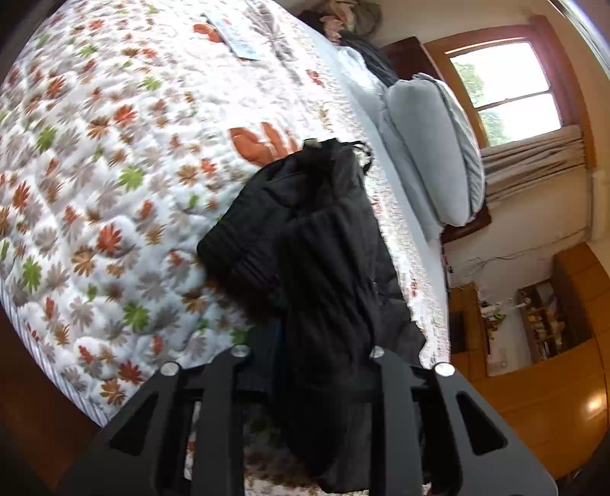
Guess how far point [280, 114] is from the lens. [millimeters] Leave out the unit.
220
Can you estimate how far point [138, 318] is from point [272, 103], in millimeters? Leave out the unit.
228
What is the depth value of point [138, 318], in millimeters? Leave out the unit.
84
